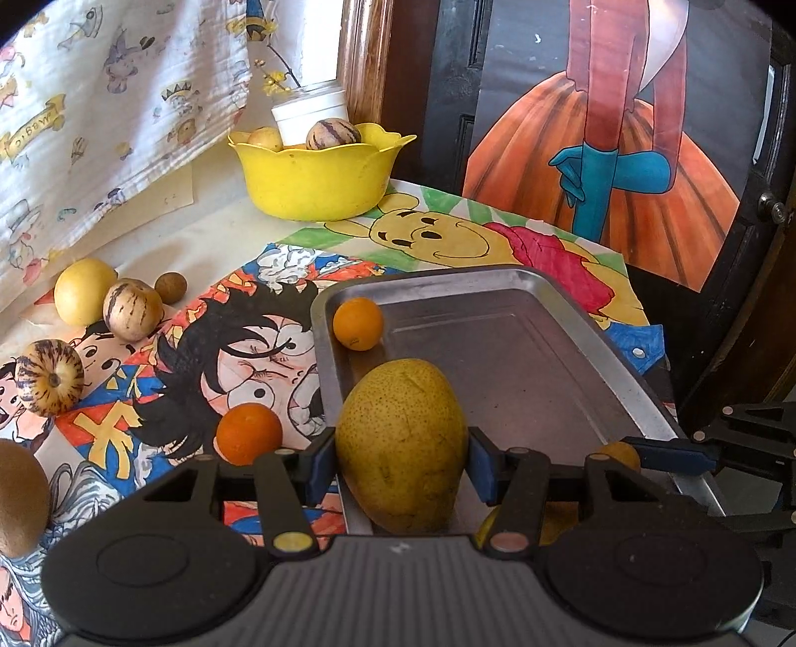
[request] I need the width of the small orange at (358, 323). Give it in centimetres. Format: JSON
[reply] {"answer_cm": 3.3}
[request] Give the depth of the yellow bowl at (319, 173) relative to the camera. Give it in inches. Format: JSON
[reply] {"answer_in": 13.1}
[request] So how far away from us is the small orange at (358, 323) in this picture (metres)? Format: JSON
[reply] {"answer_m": 0.232}
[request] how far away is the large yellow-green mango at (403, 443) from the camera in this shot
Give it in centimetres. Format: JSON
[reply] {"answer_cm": 11.9}
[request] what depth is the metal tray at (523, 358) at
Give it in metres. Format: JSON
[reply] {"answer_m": 0.250}
